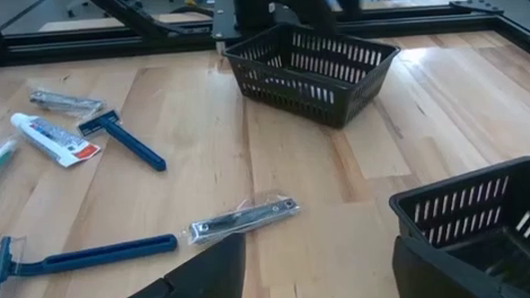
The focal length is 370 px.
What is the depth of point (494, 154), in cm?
32.8
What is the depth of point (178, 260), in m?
0.249
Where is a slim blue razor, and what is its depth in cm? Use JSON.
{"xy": [82, 256], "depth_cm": 24.5}
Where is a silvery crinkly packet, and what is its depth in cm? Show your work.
Position in the image: (241, 219)
Opposite edges: (187, 235), (293, 198)
Size in the image = √((293 - 187)² + (235 - 198)²) = 112 px
Physical size ≈ 8.1 cm
Distance from the camera = focal length · physical size / size in the image = 370 · 8.1 / 112 = 26.8 cm
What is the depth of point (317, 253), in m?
0.250
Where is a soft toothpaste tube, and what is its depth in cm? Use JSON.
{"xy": [47, 138], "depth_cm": 33.8}
